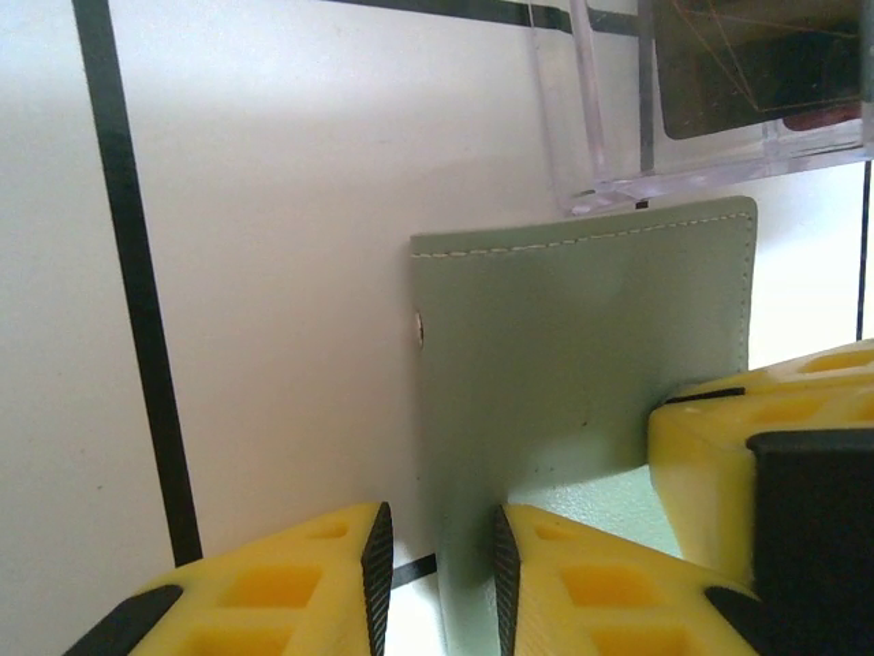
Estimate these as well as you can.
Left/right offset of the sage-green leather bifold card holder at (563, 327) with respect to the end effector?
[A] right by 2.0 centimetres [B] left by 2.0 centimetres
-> A
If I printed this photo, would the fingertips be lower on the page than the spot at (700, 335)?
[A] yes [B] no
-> A
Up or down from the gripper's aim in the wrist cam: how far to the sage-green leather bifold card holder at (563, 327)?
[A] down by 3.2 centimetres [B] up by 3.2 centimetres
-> B
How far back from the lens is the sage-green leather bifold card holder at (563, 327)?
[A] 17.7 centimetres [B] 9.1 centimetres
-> B
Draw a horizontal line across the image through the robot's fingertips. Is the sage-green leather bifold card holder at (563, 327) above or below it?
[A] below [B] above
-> B
